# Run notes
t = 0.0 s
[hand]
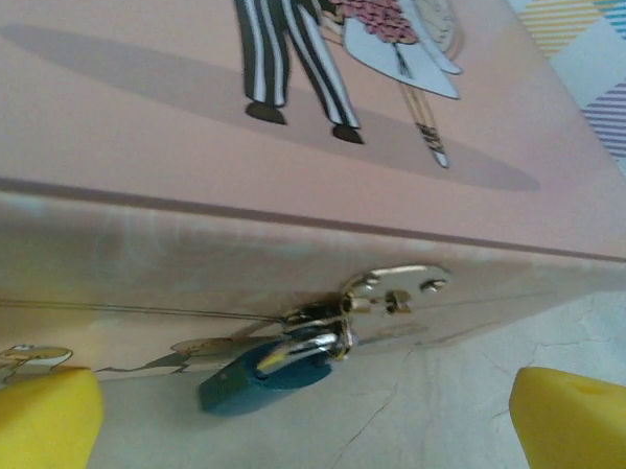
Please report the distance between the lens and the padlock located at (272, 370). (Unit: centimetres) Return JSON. {"value_cm": 9.2}
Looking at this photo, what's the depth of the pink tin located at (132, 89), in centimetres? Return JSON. {"value_cm": 5.3}
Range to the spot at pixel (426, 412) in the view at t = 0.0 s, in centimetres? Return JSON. {"value_cm": 15.9}
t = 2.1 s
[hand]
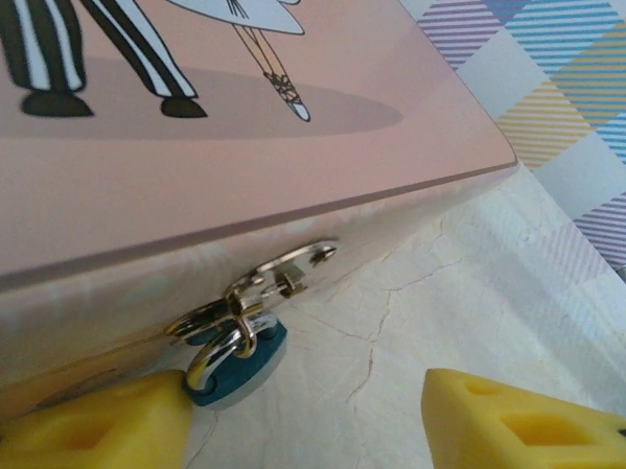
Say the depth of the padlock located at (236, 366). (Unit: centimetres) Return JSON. {"value_cm": 8.0}
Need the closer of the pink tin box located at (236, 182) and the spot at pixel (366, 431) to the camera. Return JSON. {"value": "pink tin box located at (236, 182)"}
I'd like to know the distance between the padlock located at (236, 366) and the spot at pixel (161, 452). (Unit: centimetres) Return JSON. {"value_cm": 2.1}
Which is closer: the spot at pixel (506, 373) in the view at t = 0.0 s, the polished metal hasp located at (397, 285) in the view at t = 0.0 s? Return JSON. {"value": "polished metal hasp located at (397, 285) in the view at t = 0.0 s"}
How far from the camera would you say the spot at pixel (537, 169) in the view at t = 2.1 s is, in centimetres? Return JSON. {"value_cm": 56.9}
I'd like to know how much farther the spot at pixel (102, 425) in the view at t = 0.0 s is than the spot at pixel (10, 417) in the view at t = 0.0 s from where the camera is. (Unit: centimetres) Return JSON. {"value_cm": 3.4}
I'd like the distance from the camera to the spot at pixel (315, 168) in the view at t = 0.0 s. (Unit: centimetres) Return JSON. {"value_cm": 6.3}
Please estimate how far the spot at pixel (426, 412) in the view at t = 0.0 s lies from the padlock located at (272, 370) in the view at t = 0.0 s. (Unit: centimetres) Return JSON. {"value_cm": 9.3}
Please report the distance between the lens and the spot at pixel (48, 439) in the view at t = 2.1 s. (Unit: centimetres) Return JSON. {"value_cm": 6.4}
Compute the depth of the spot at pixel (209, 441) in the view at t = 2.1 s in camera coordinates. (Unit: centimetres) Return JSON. {"value_cm": 11.4}
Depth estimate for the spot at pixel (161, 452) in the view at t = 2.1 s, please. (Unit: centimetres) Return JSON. {"value_cm": 7.5}
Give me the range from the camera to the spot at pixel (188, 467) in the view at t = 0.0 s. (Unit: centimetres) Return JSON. {"value_cm": 10.6}
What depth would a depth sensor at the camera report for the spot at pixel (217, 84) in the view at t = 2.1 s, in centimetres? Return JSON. {"value_cm": 6.3}
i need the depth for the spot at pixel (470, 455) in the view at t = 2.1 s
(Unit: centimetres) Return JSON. {"value_cm": 6.9}
